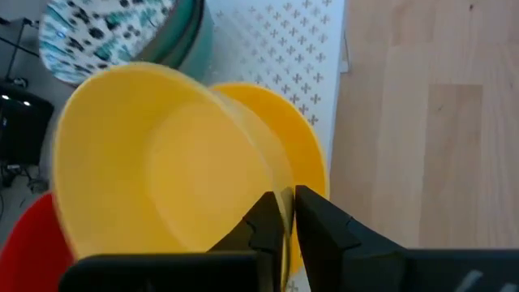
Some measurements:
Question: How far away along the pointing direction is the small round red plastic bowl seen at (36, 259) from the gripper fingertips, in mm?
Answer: 55 millimeters

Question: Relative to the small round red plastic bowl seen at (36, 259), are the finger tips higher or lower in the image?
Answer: higher

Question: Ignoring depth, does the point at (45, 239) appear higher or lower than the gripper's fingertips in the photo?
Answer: lower

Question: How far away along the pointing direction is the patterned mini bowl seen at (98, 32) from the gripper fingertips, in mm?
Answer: 132 millimeters

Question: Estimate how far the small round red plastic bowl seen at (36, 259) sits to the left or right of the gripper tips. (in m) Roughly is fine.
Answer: left: 0.18 meters

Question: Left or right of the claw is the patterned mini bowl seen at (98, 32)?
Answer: left

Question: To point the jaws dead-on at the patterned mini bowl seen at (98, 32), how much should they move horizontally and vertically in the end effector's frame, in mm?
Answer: left: 142 millimeters, up: 72 millimeters

